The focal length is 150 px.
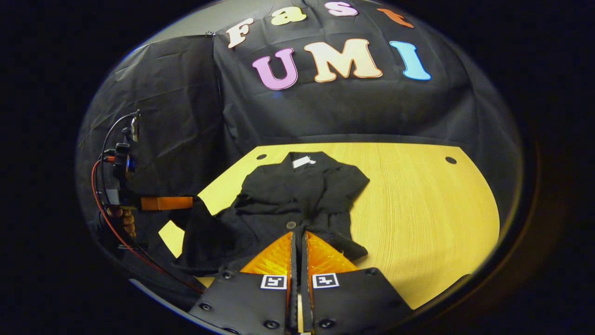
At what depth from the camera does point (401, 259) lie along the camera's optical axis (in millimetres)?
184

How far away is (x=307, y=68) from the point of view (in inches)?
24.12

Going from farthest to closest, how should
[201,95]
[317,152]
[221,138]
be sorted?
1. [221,138]
2. [201,95]
3. [317,152]

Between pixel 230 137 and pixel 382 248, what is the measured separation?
118.8cm

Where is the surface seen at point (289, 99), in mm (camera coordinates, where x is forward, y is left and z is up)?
(802, 29, 566)

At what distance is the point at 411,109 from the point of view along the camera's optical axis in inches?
21.10

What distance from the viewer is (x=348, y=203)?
1.064 feet

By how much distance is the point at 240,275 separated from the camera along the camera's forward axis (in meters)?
0.068

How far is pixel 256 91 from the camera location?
0.834m

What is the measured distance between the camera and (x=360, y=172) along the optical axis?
0.422 metres

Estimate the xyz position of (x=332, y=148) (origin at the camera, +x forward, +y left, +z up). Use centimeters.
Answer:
(62.6, -16.2, 16.3)

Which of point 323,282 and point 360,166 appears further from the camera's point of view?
point 360,166

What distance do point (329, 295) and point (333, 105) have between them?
89.2cm

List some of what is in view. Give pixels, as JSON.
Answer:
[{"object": "button", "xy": [291, 225]}]

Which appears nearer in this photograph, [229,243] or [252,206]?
[229,243]

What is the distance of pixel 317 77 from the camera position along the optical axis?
640 mm

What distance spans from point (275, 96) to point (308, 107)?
0.228 metres

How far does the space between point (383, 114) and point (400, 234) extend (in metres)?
0.720
